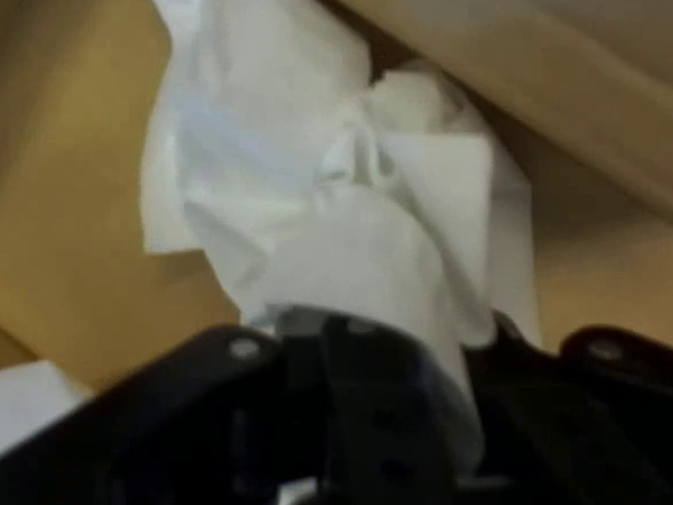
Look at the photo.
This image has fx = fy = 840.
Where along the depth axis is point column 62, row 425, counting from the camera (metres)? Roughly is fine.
0.10
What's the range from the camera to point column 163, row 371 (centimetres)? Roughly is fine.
11
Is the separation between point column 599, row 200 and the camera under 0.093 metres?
No.
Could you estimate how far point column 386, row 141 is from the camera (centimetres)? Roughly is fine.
14
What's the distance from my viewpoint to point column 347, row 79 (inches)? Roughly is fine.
6
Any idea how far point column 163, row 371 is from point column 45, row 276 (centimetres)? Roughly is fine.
10
